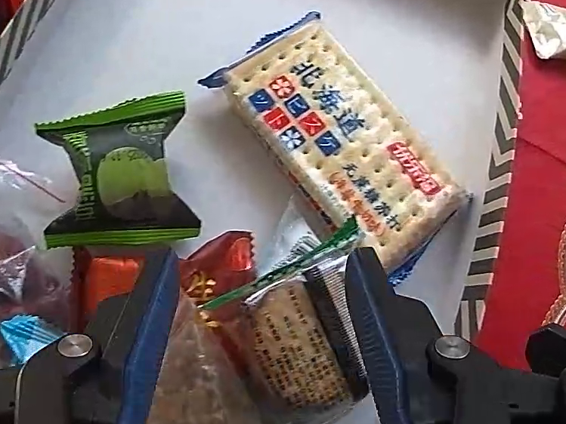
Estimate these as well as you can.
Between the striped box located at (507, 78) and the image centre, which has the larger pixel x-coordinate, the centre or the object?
The object
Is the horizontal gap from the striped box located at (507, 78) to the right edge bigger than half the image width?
No
